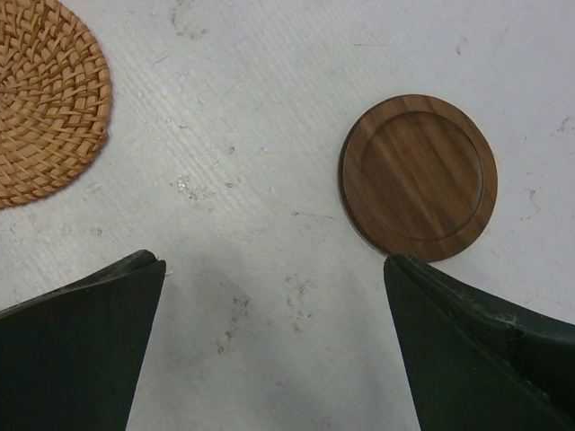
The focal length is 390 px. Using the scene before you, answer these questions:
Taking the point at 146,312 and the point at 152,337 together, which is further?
the point at 152,337

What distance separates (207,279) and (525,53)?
22.5 cm

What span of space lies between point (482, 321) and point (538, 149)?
0.190m

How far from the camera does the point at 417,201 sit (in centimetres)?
20.5

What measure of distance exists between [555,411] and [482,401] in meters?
0.022

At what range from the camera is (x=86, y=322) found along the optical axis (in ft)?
0.303

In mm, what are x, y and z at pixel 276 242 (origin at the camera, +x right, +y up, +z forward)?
(-6, -14, 194)

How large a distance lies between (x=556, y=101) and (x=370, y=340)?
18.1 cm

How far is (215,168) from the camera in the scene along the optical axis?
19.2 cm

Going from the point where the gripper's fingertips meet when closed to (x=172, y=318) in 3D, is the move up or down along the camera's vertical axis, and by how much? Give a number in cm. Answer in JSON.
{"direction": "down", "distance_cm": 3.0}

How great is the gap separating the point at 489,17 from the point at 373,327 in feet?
0.631

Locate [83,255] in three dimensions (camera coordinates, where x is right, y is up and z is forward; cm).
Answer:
(-9.4, -1.8, 17.7)

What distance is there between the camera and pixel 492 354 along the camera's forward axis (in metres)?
0.078

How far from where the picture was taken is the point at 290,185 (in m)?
0.198

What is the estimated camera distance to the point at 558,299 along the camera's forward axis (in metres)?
0.223

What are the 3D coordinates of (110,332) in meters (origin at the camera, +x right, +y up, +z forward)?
(-0.049, -0.032, 0.105)

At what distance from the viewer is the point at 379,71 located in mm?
214

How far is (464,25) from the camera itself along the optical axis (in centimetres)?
22.7

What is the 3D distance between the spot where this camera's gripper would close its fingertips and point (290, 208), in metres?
0.053

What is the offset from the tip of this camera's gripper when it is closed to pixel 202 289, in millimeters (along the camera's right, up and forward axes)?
(-34, -17, 36)

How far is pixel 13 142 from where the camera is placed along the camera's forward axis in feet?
0.558

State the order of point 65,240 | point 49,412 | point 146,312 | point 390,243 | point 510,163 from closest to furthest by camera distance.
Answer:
point 49,412 < point 146,312 < point 65,240 < point 390,243 < point 510,163

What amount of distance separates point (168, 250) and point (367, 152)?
111 millimetres

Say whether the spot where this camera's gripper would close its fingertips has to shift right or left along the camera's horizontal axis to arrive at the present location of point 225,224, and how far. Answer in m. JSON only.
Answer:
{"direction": "left", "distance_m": 0.024}

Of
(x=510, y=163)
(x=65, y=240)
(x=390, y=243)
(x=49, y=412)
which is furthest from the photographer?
(x=510, y=163)

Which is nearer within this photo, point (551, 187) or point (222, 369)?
point (222, 369)
